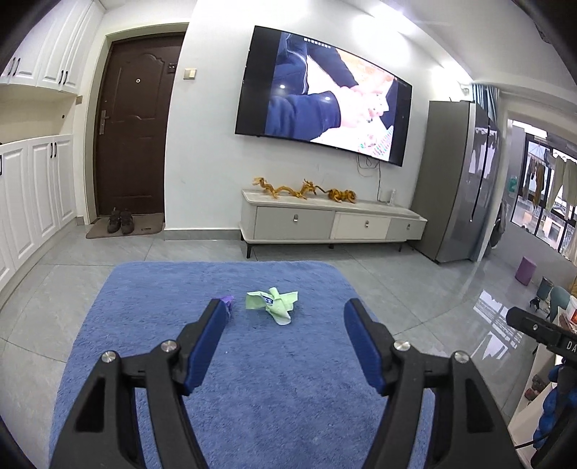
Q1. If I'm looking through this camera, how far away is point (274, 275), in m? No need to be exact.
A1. 0.52 m

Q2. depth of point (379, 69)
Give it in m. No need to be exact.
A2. 1.35 m

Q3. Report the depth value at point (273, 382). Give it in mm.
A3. 270 mm

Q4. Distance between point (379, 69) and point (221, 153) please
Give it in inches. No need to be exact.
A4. 61 in

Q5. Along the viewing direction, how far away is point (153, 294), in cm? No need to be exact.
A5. 39 cm

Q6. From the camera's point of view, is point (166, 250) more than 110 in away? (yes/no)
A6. No

